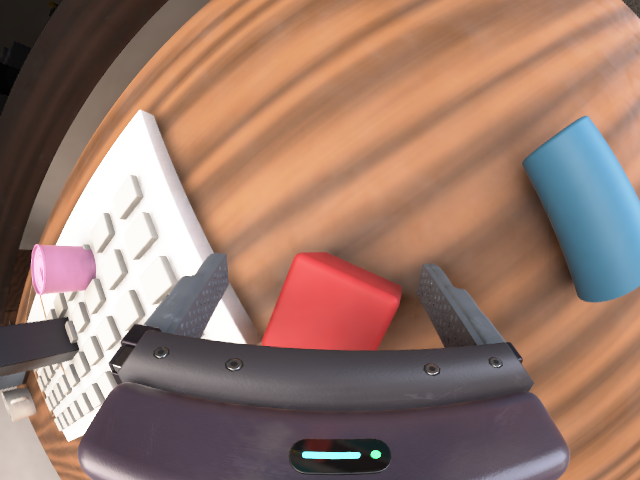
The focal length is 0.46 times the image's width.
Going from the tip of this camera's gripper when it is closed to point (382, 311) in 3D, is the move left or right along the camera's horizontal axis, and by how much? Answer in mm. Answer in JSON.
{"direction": "right", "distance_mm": 28}

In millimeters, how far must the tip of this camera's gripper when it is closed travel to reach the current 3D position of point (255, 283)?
74

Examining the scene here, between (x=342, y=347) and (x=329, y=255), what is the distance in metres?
0.062

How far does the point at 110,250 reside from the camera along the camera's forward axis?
0.246 m

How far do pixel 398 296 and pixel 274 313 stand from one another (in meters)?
0.067

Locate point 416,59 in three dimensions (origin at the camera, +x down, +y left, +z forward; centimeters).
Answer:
(-13.5, -7.2, 18.0)

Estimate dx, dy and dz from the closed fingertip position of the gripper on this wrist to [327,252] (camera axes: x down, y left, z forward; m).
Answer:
(-0.011, -0.002, 0.035)

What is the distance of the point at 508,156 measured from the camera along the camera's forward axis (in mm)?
160

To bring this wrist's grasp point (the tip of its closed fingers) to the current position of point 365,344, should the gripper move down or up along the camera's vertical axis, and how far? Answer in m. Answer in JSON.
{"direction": "down", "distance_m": 0.032}

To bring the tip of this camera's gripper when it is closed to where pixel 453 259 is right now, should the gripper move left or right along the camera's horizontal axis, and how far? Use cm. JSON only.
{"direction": "right", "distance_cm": 8.2}

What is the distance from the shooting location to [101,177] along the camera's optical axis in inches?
10.19

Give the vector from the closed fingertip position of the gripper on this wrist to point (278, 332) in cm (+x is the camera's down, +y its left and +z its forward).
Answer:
(3.1, 2.5, -1.0)

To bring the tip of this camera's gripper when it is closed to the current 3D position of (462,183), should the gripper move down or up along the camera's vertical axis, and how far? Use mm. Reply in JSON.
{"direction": "up", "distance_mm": 56}

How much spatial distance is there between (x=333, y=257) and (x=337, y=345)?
0.059 meters

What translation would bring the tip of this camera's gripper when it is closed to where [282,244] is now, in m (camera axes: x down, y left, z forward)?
(-0.016, 0.030, 0.046)

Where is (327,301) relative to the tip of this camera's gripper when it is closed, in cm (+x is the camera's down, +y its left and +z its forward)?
(1.1, -0.1, -1.8)

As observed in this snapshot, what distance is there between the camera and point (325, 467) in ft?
0.134

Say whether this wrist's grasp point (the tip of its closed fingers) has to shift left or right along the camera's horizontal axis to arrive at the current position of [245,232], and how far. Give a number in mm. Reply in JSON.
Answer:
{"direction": "left", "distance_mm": 60}

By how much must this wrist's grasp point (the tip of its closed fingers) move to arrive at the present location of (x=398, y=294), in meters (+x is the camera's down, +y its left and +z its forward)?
(0.009, -0.038, -0.017)

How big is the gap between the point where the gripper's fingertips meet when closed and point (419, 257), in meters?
0.063
